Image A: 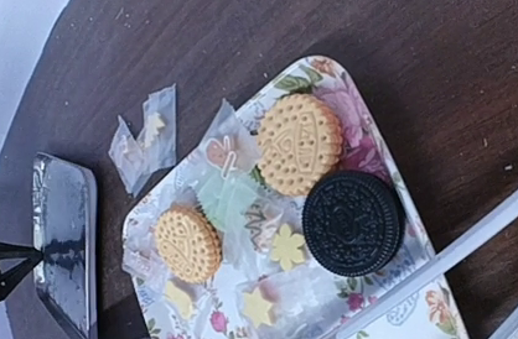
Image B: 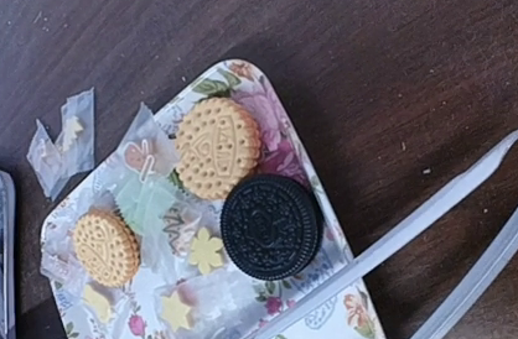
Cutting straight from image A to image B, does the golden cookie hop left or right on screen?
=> Left
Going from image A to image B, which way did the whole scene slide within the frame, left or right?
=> Left
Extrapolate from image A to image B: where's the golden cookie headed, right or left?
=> Left
